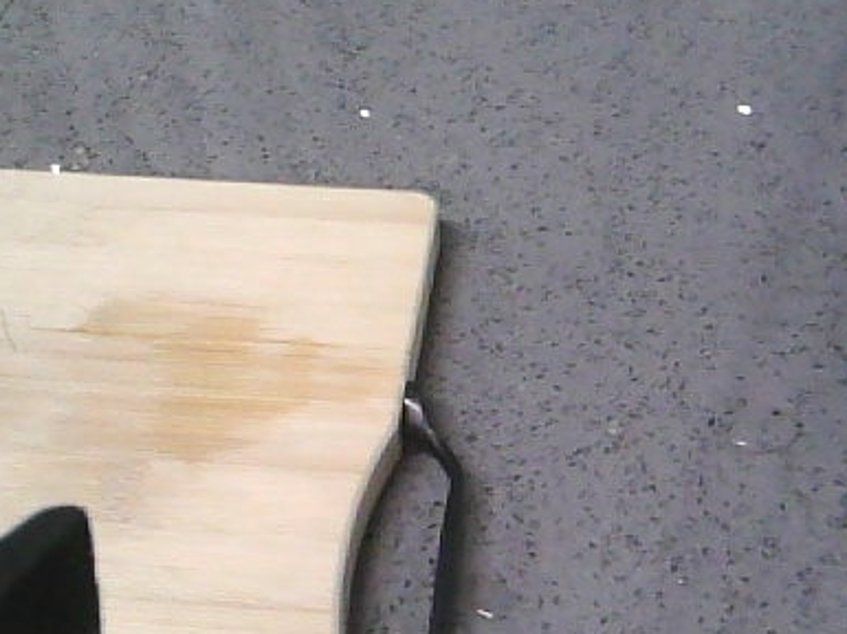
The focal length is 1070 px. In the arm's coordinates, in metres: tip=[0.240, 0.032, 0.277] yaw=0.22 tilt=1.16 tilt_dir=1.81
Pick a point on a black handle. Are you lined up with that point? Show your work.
Black handle: at (452, 538)
Going straight down, the gripper lands: below the image
Offset right in the image: about -0.021 m
Offset up in the image: about 0.103 m
Image right, in the arm's axes = (cos(yaw), sin(yaw)) = (cos(0.22), sin(0.22)) = (0.976, 0.218)
Image up, in the arm's axes = (-sin(yaw), cos(yaw)) = (-0.218, 0.976)
Move = offset right * image right + offset up * image up = -0.021 * (0.976, 0.218) + 0.103 * (-0.218, 0.976) = (-0.043, 0.096) m
New position = tip + move = (0.240, 0.032) + (-0.043, 0.096) = (0.197, 0.128) m
Distance to move = sqrt((-0.043)^2 + 0.096^2) = 0.105 m
Lined up (within 0.02 m)? 0.105 >= 0.02, so no
